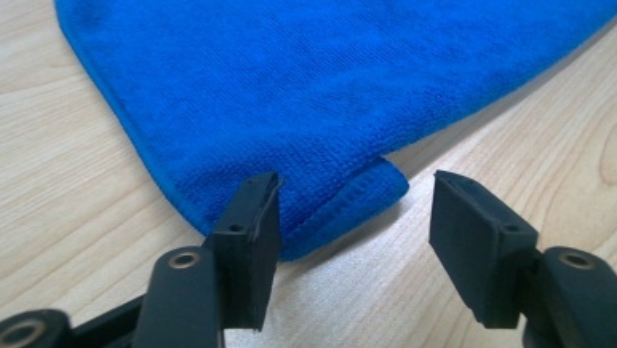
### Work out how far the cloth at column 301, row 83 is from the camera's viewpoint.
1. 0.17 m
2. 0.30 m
1

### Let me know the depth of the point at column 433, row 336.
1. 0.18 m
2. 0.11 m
2

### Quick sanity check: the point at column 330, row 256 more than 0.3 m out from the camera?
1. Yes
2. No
2

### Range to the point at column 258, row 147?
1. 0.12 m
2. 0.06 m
1

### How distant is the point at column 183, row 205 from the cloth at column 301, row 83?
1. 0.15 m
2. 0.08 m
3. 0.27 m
2

